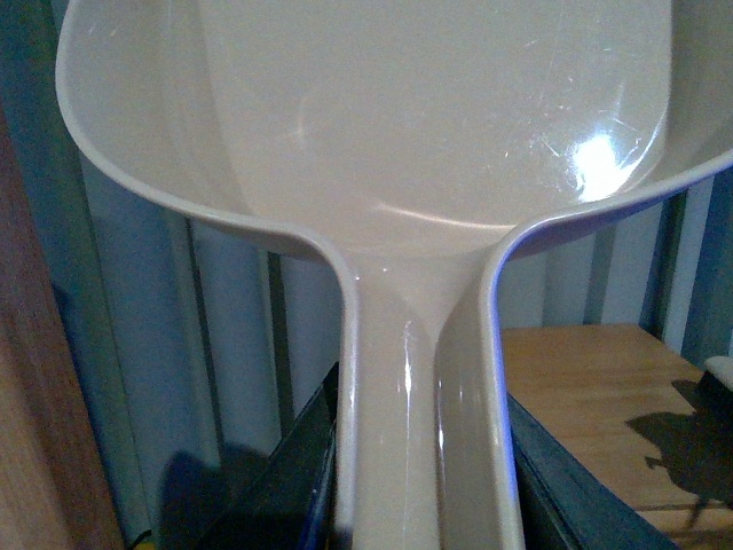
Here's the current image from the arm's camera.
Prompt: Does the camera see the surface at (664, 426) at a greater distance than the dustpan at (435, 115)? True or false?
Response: true

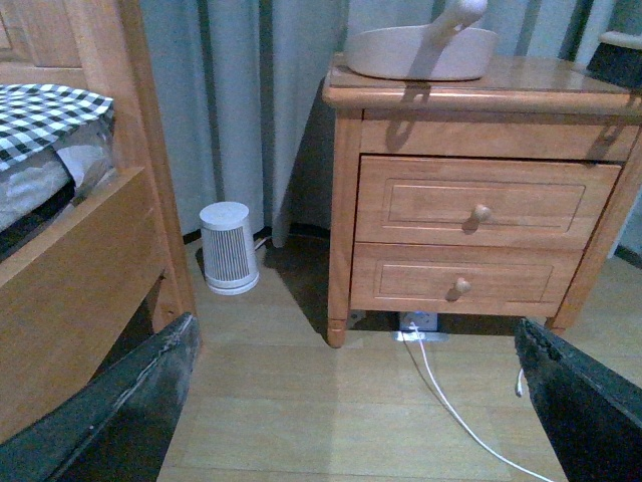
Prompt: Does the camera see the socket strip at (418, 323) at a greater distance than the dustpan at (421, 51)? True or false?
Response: true

